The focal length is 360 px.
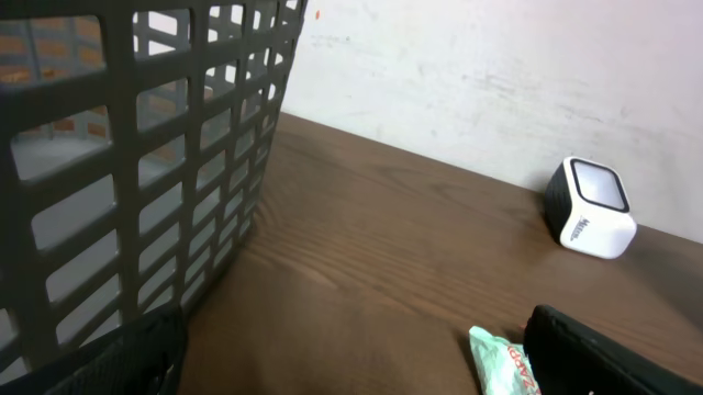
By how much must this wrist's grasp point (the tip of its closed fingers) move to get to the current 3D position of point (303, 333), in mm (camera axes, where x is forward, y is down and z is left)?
(183, 72, 39)

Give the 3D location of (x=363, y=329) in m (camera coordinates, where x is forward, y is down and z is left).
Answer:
(0.294, 0.109, -0.007)

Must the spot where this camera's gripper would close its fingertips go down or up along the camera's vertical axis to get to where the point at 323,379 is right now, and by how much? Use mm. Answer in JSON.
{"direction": "down", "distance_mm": 95}

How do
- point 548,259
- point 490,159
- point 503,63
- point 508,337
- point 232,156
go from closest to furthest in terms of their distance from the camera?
point 232,156
point 508,337
point 548,259
point 503,63
point 490,159

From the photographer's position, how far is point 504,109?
55.1 centimetres

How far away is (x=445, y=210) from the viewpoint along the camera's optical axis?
0.482 metres

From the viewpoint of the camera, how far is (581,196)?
456mm

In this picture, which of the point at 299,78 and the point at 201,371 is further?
the point at 299,78

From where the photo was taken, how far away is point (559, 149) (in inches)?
22.12

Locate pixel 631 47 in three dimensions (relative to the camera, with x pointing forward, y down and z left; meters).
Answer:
(0.480, -0.205, -0.376)

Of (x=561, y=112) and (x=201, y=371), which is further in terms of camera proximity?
(x=561, y=112)

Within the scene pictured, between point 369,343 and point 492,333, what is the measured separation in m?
0.120

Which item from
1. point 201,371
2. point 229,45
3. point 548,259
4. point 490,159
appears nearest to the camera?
point 229,45

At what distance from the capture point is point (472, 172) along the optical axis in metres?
0.602

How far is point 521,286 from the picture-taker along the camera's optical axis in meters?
0.386

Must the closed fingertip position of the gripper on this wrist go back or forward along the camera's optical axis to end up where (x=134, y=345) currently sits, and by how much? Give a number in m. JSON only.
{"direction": "back", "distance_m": 0.017}

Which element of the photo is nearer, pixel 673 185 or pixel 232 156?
pixel 232 156

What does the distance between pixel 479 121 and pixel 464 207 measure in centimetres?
15.9

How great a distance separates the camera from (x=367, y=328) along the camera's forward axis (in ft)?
0.973

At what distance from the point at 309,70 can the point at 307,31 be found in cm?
6.0

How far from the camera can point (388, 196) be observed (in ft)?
1.554

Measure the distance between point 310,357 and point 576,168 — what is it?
0.441m

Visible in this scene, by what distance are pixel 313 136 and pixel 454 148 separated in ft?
0.769

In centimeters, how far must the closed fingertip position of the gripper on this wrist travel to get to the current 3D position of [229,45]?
12.4

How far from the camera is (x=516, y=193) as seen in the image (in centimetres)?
57.8

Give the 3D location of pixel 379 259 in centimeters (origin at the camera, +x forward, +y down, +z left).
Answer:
(36.9, 6.3, -2.6)

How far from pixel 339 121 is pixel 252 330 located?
42.1cm
